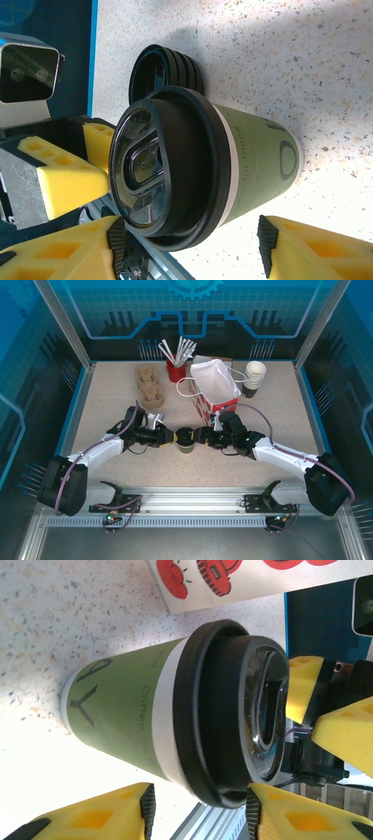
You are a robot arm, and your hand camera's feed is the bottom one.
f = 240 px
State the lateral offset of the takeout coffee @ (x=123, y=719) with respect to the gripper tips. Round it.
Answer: 3 centimetres to the left
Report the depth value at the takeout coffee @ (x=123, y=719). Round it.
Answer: Around 11 centimetres
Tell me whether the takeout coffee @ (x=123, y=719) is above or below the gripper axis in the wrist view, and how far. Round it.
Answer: 2 centimetres up
